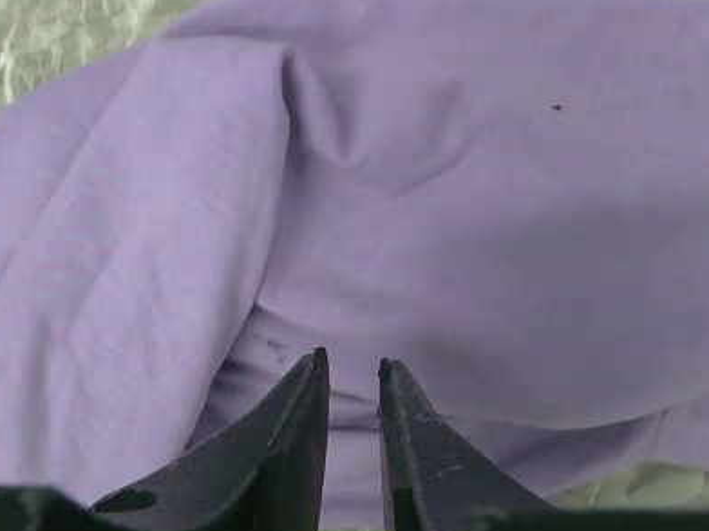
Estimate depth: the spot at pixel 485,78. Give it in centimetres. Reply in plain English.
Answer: The range from the camera to the spot at pixel 485,78 is 20.6 centimetres.
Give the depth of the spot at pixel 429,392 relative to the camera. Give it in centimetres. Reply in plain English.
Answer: The spot at pixel 429,392 lies at roughly 20.2 centimetres from the camera.
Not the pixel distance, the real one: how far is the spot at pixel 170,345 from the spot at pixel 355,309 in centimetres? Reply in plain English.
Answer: The actual distance between the spot at pixel 170,345 and the spot at pixel 355,309 is close to 5.2 centimetres.
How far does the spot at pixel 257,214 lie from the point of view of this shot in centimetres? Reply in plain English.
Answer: The depth of the spot at pixel 257,214 is 17.7 centimetres.
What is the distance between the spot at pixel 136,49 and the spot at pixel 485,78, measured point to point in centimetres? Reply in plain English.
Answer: From the spot at pixel 136,49 to the spot at pixel 485,78 it is 9.7 centimetres.
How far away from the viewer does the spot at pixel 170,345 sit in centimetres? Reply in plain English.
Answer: Looking through the camera, the spot at pixel 170,345 is about 17.7 centimetres away.
